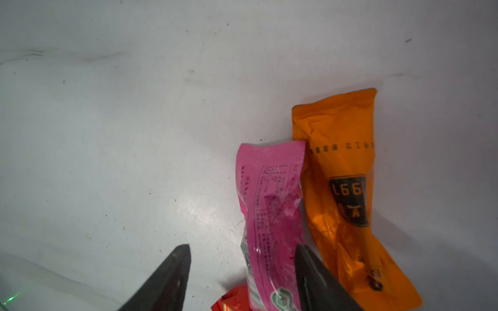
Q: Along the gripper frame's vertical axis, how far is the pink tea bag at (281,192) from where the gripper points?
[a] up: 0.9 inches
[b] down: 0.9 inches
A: a
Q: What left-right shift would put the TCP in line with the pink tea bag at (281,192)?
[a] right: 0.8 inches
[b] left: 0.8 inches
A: a
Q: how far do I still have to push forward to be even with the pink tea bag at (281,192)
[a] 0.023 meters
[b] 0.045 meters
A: a
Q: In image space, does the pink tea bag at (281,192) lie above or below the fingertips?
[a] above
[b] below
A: a
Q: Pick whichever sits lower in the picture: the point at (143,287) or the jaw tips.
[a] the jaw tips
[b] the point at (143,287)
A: b
